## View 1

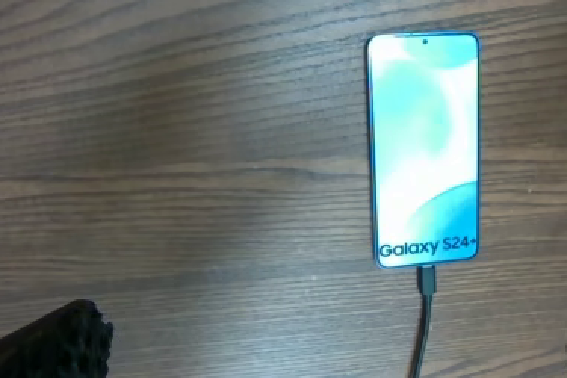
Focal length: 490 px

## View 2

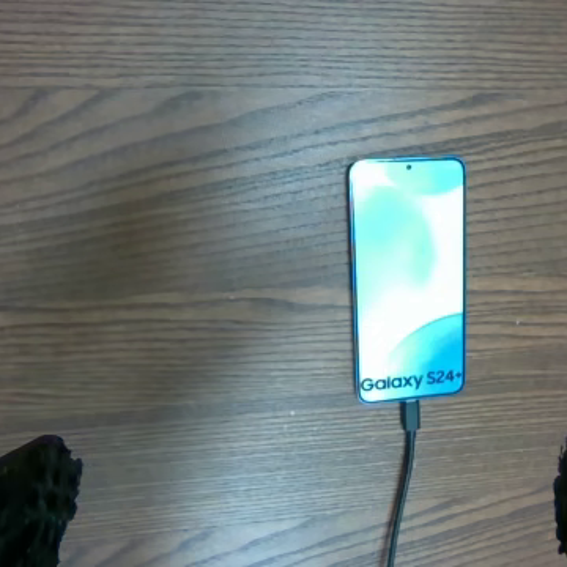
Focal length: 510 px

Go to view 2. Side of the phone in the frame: right.
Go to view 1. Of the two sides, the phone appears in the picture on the right.
